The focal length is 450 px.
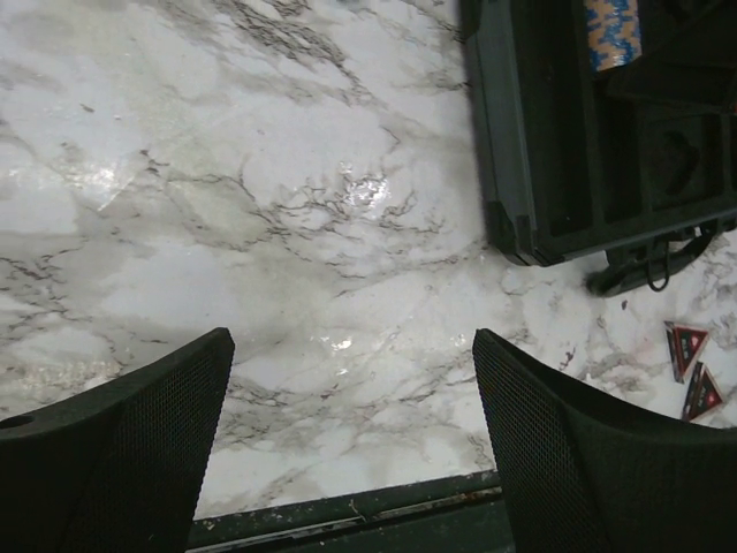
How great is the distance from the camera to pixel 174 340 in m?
0.264

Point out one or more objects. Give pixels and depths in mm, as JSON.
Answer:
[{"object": "case handle", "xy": [651, 265], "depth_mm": 391}]

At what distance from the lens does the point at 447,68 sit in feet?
1.051

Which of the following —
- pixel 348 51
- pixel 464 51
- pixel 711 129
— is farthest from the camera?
pixel 711 129

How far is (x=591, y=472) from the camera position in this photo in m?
0.072

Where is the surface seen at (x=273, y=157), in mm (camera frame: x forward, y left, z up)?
(277, 61, 77)

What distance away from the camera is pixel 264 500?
0.296m

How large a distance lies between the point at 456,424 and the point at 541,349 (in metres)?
0.099

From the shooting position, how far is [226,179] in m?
0.267

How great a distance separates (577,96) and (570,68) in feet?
0.064

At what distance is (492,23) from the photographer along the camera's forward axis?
286 millimetres

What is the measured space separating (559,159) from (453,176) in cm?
7.9

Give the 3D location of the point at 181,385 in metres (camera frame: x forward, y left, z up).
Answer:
(0.111, 0.047, -0.025)

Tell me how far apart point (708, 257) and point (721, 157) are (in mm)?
135

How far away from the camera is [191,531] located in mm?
280

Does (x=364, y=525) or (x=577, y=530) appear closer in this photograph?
(x=577, y=530)

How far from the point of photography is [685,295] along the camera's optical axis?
45.7 centimetres
